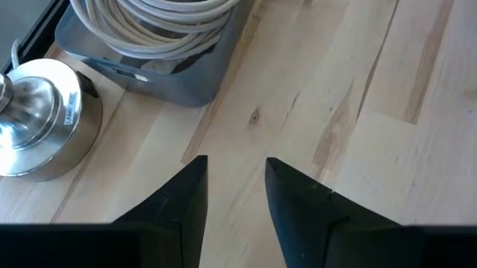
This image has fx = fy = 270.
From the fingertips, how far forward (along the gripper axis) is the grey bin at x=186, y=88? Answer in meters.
Approx. 0.134 meters.
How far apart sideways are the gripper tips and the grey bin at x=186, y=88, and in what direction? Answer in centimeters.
3.2 centimeters left or so.
